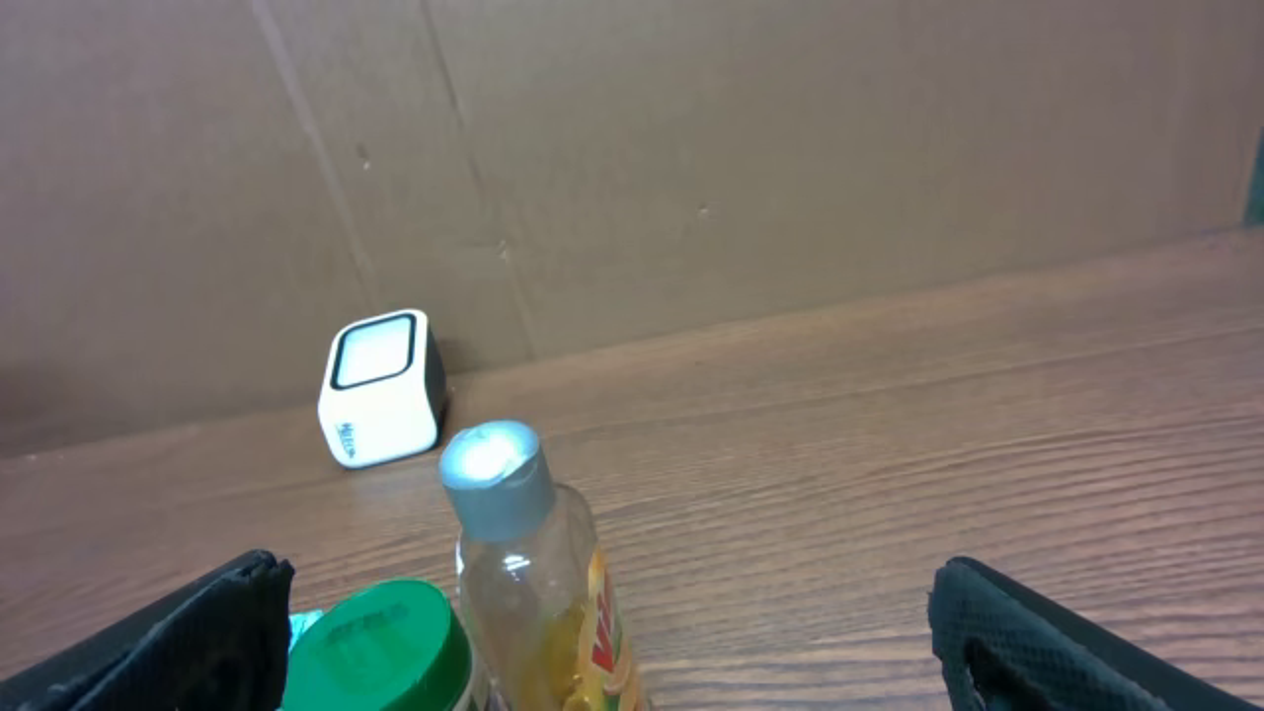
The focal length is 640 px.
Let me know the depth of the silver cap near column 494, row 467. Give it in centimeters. About 18.4 cm from the camera.
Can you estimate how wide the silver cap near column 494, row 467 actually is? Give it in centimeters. About 2.9 cm.
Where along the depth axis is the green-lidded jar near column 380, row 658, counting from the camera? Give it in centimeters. It's about 23.3 cm away.
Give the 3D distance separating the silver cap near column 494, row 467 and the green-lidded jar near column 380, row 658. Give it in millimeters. roughly 107 mm
